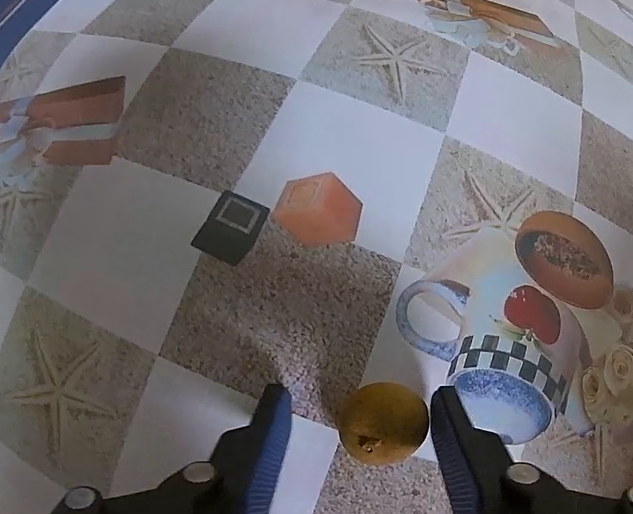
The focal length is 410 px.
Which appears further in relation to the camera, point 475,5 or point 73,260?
point 475,5

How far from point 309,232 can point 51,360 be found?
0.357ft

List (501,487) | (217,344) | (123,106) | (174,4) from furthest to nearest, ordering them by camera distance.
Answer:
(174,4), (123,106), (217,344), (501,487)

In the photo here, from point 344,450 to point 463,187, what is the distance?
0.356 feet

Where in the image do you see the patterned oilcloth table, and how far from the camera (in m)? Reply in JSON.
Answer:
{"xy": [243, 137], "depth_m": 0.158}

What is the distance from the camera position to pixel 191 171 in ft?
0.50

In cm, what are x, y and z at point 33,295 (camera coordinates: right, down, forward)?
(-11.2, 1.3, 13.4)

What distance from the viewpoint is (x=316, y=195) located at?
15.1 centimetres

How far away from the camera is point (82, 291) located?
0.14 m

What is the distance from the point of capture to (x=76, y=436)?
4.67 inches

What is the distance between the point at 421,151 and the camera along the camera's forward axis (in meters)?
0.16

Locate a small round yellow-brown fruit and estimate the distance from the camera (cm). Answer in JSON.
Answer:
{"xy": [383, 423], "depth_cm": 10.6}

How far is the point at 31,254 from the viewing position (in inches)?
5.47

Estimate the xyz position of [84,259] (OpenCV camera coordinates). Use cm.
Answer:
(-8.9, 0.0, 13.9)

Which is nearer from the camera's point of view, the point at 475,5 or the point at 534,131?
the point at 534,131

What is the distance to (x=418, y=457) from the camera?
0.404 feet

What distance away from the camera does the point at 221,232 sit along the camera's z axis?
145mm

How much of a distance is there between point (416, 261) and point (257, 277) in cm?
5.6

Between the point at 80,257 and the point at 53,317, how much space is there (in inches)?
0.99
